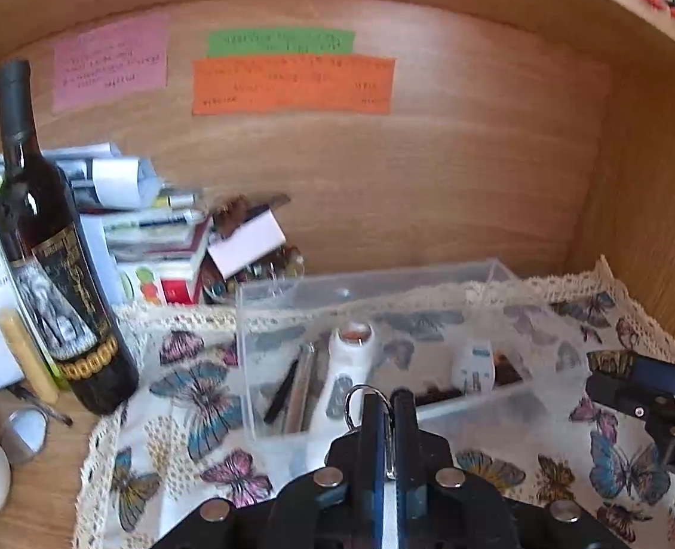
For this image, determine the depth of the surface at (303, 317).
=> It's about 0.362 meters away.
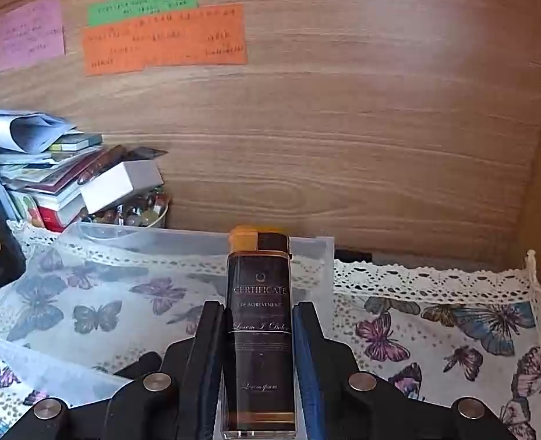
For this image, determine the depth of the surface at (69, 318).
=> It's about 0.309 meters away.
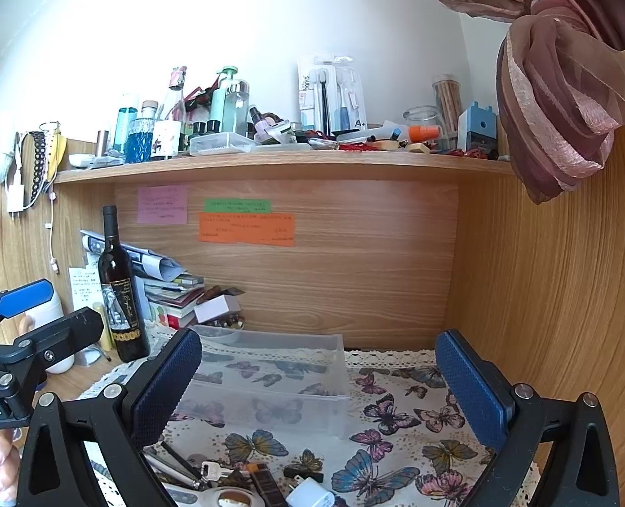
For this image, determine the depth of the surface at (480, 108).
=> It's about 0.308 meters away.
